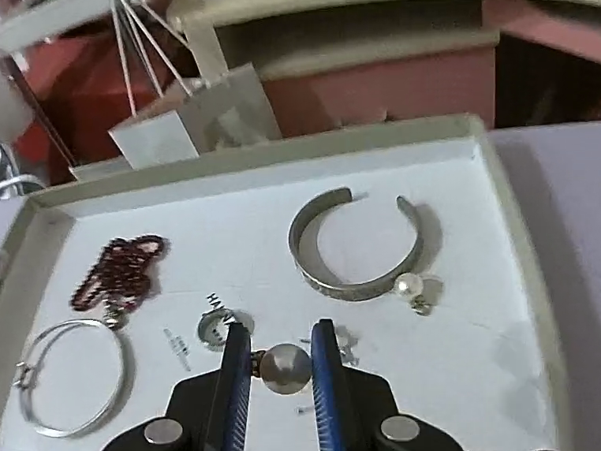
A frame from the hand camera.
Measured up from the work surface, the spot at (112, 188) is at 1.9 cm.
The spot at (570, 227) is 0.0 cm above the work surface.
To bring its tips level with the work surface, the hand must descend 7.5 cm.
